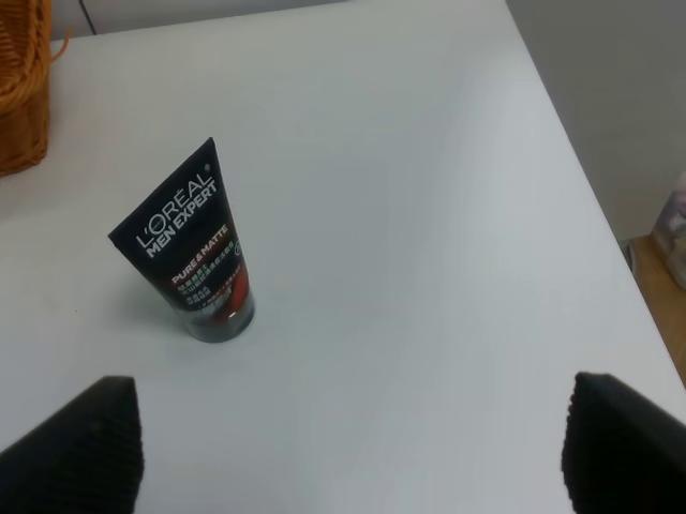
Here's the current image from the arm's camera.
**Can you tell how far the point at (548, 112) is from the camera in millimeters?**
558 millimeters

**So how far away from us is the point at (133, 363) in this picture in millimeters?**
423 millimeters

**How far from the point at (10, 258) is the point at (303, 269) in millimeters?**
215 millimeters

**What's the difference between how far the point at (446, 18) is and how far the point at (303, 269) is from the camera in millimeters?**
182 millimeters

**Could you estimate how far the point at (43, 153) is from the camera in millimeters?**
536 millimeters

